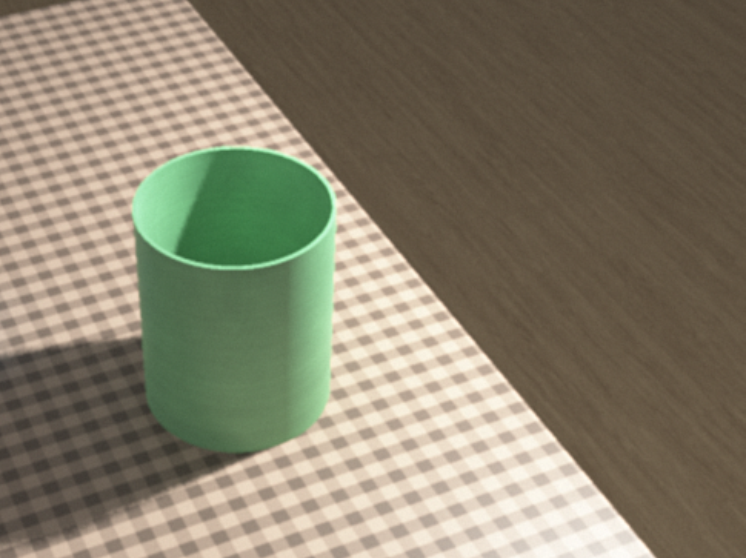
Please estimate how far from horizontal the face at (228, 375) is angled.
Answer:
90°
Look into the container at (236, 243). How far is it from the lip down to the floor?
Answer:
14 centimetres
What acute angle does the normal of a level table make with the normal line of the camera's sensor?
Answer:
50°
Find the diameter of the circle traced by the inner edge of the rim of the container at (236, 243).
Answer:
11 centimetres
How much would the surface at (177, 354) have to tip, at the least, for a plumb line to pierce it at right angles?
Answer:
90°
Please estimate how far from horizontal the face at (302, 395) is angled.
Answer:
90°
